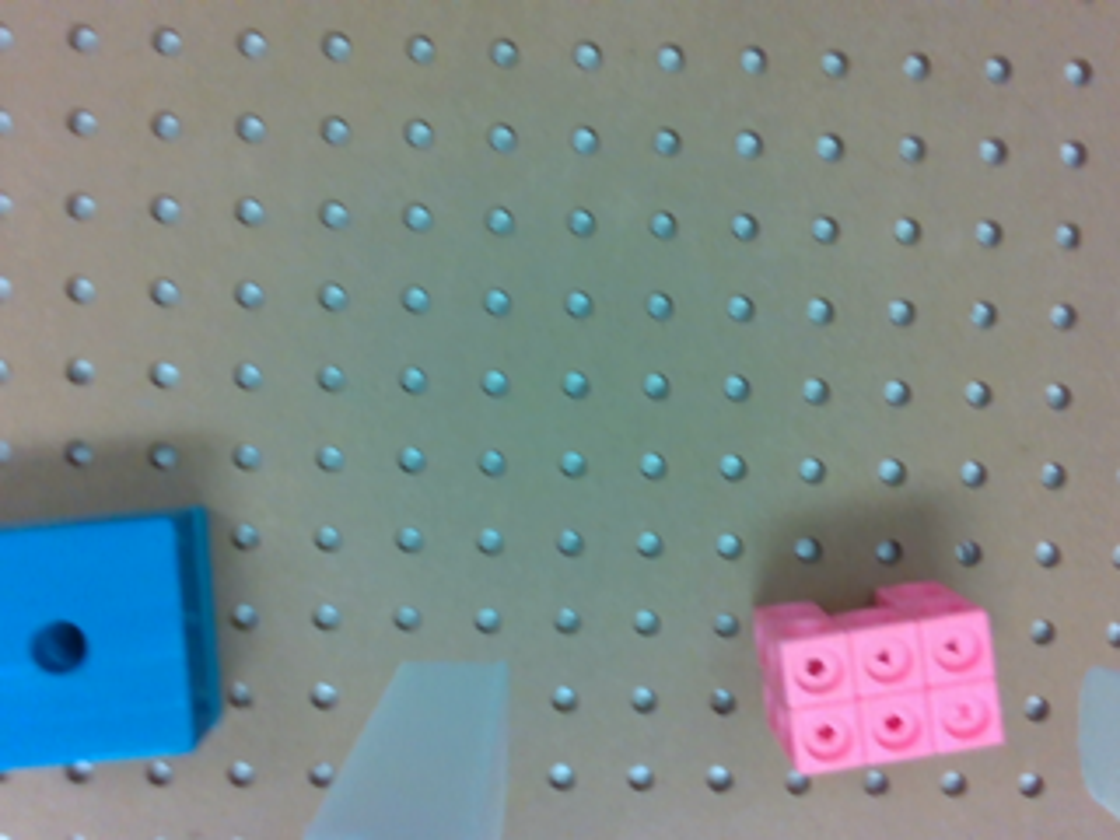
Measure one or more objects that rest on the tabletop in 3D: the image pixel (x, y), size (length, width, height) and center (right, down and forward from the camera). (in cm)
pink toy block: [768, 617]; [2.4, 1.2, 2.0]; [6.8, 6.3, 33.3] cm

